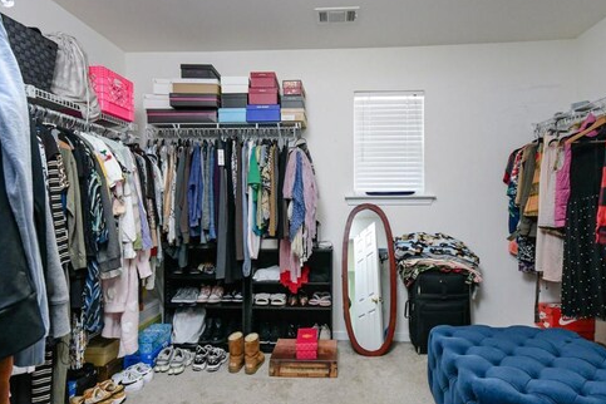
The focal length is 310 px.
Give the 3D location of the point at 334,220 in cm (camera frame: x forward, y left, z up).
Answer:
(268, -28, -16)

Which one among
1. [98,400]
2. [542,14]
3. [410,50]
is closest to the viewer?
[98,400]

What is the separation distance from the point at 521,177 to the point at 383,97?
124 cm

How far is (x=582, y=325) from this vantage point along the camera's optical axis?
6.73 feet

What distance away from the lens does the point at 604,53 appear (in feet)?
7.21

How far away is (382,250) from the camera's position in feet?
8.42

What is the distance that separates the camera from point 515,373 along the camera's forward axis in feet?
3.91

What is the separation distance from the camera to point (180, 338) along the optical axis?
2.52 m

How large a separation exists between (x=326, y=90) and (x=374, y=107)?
432 mm

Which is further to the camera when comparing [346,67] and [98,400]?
[346,67]

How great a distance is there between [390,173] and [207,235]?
1.58 m

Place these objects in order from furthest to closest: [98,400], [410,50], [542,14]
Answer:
[410,50]
[542,14]
[98,400]

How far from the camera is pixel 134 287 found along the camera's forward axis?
6.62 ft

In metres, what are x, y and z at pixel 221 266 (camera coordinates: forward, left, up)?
(2.32, 0.59, -0.48)

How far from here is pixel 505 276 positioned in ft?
8.27

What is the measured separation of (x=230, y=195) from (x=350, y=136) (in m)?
1.12

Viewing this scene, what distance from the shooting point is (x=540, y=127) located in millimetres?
2366

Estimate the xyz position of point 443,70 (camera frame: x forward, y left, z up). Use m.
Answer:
(2.60, -1.18, 1.10)

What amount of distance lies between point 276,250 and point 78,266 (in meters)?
1.37

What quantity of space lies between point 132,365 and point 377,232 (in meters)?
2.05

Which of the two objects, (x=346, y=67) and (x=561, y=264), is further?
(x=346, y=67)

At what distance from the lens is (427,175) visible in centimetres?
263

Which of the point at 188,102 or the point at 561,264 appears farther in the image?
the point at 188,102
